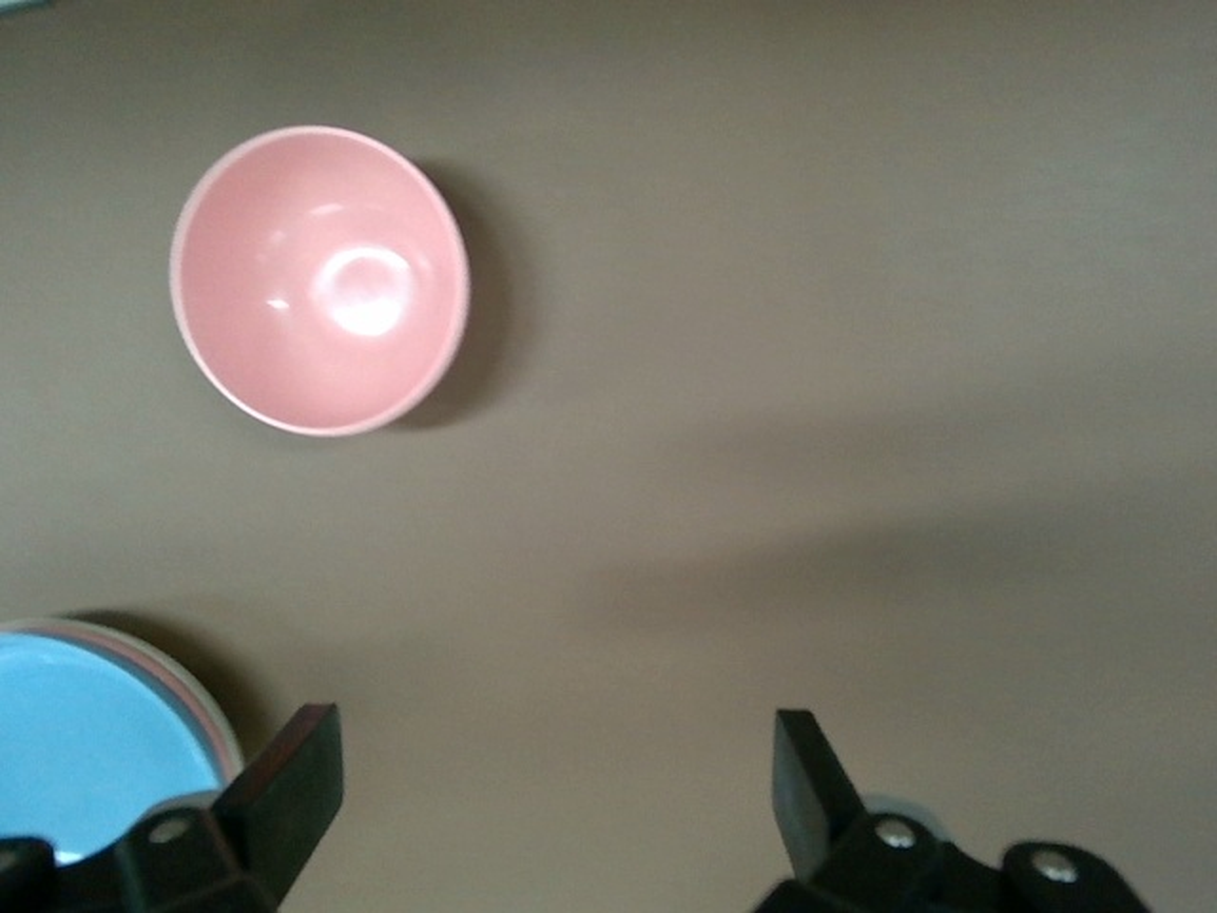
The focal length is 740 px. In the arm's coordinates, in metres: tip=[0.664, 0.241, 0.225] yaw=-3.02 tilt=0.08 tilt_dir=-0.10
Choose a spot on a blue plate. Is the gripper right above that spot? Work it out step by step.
Blue plate: at (86, 735)
Going straight down, the gripper lands at: (620, 531)
Offset right in the image ≈ -0.301 m
Offset up in the image ≈ -0.115 m
Image right, in the arm's axes = (cos(yaw), sin(yaw)) = (cos(-3.02), sin(-3.02)) = (-0.993, -0.121)
Image up, in the arm's axes = (-sin(yaw), cos(yaw)) = (0.121, -0.993)
Move = offset right × image right + offset up × image up = -0.301 × (-0.993, -0.121) + (-0.115) × (0.121, -0.993) = (0.285, 0.151) m
Goal = tip + move = (0.664, 0.241) + (0.285, 0.151) = (0.949, 0.392) m
Distance to move = √(0.285² + 0.151²) = 0.323 m
Lined up (within 0.02 m)? 0.323 ≥ 0.02, so no
